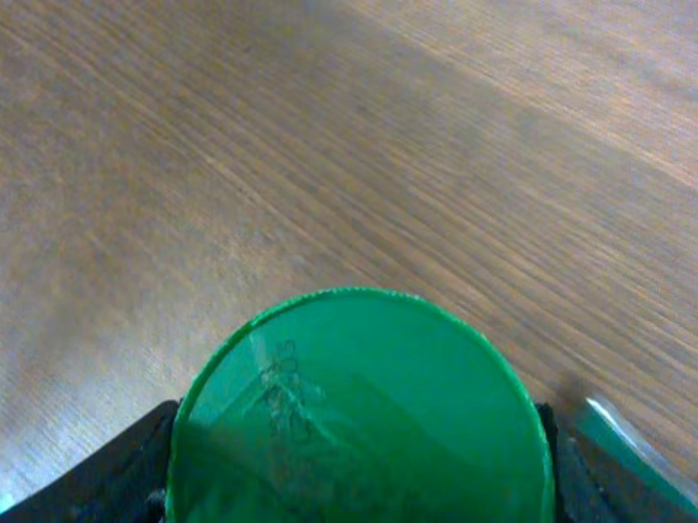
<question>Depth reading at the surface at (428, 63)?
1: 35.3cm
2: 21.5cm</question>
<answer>2: 21.5cm</answer>
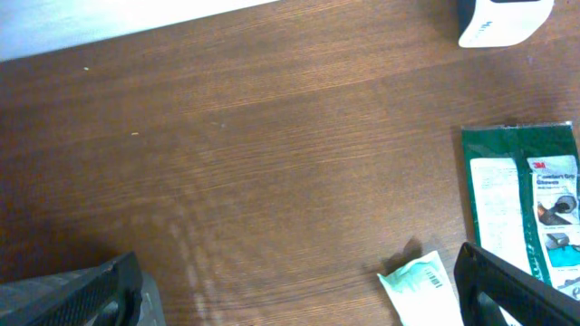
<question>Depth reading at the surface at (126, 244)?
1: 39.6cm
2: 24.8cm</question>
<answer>1: 39.6cm</answer>
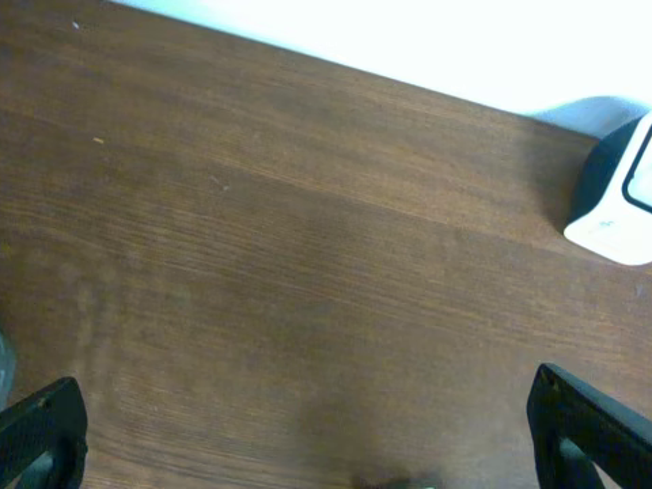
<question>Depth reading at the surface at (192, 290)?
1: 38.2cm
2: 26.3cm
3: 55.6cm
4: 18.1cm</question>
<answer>1: 38.2cm</answer>
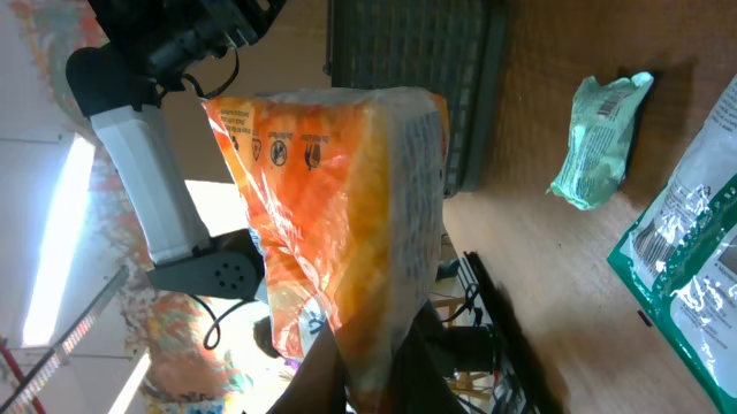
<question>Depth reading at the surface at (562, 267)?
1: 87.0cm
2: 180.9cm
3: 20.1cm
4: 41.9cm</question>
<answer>4: 41.9cm</answer>
